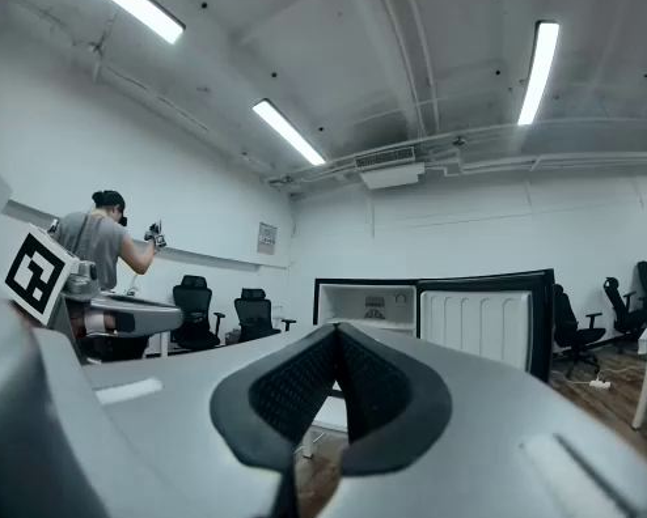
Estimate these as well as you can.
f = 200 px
When the surface at (499, 220) and the surface at (345, 67) are compared by camera distance, the farther is the surface at (499, 220).
The surface at (499, 220) and the surface at (231, 173) sit about 431 cm from each other.
Measured from the camera, the surface at (430, 293) is 57 cm away.
In terms of distance to the camera, between the surface at (231, 173) and the surface at (428, 115) the larger belongs to the surface at (231, 173).
Measured from the camera, the closer of the surface at (275, 243) and the surface at (520, 161) is the surface at (520, 161).
Straight-line distance, the surface at (430, 293) to the surface at (275, 243): 356 cm.
The direct distance between the surface at (428, 115) and the surface at (345, 67) works out to 132 cm.
